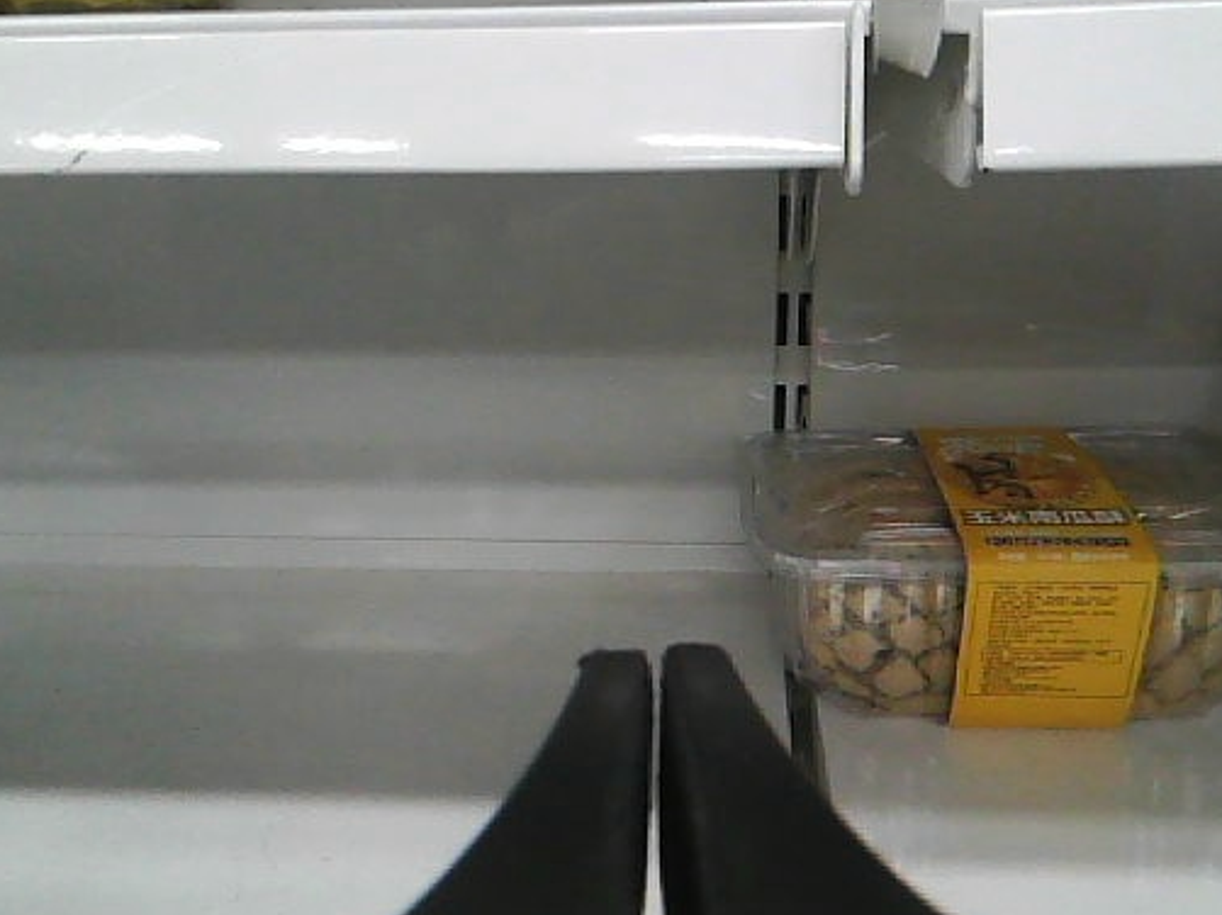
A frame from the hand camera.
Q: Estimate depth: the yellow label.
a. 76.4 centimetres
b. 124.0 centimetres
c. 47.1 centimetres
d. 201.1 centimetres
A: c.
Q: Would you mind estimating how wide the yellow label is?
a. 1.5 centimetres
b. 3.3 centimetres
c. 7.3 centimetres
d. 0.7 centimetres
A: c.
